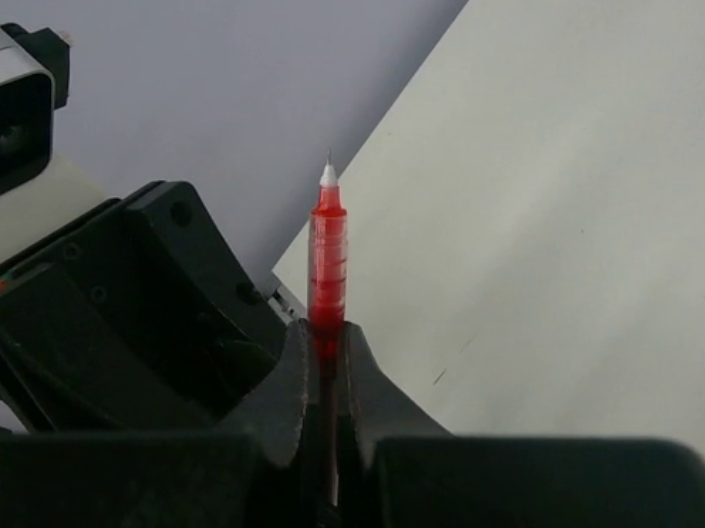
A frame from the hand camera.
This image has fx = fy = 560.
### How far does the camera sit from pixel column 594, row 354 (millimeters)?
About 380 mm.

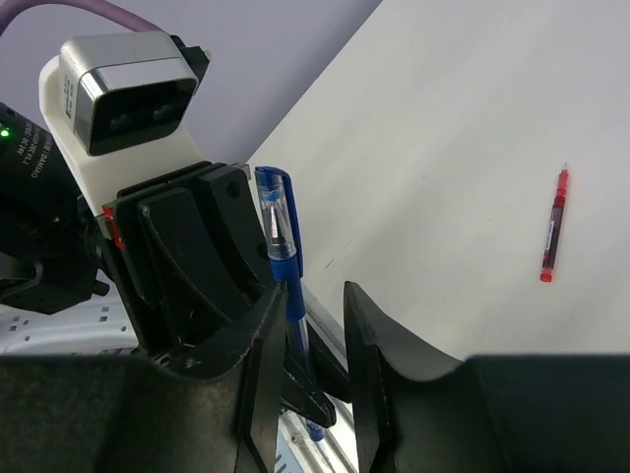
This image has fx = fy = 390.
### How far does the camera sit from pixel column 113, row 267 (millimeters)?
About 170 mm.

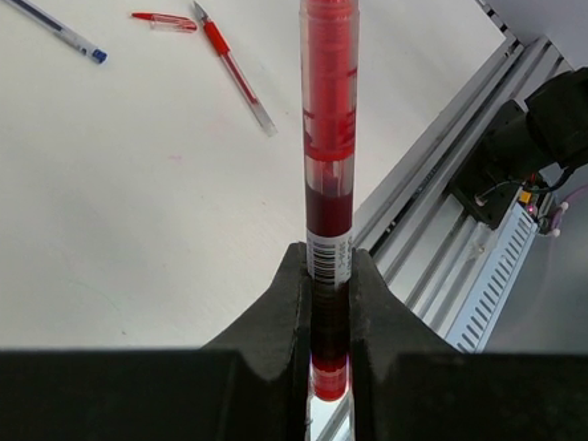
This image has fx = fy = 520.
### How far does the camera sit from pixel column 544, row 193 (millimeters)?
About 601 mm.

